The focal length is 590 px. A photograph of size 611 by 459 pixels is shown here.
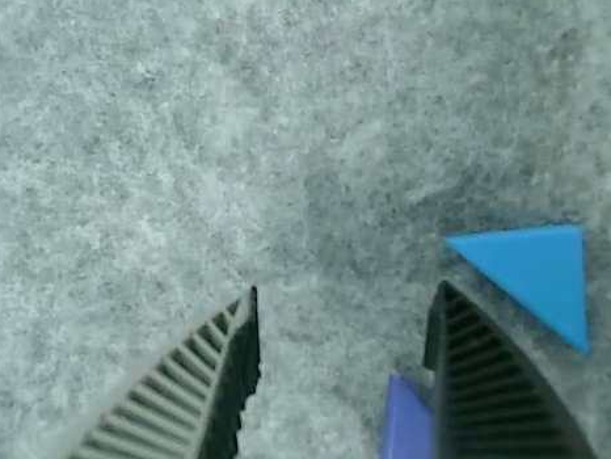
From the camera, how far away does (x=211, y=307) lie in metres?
0.16

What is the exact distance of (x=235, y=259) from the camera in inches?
6.33

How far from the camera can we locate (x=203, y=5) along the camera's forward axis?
163 millimetres

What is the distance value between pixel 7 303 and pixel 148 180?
0.174 feet

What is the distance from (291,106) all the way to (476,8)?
0.178 feet

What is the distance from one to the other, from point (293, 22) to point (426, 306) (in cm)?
8.4

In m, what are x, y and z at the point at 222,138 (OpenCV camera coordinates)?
(-0.023, -0.025, 0.162)

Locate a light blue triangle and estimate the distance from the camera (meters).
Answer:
(536,270), 0.147 meters

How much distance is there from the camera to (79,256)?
0.17 metres

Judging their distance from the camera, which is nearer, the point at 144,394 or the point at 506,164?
the point at 144,394

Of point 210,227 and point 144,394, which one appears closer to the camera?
point 144,394

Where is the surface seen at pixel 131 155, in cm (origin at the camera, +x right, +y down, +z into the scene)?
(-4.8, -2.0, 16.4)

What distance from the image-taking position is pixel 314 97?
0.523 ft

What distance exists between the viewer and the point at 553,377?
0.15 m

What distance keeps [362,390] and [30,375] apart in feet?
0.30

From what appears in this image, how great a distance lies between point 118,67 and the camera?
0.17 meters

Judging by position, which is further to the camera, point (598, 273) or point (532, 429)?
point (598, 273)

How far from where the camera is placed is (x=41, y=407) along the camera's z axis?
0.544 ft
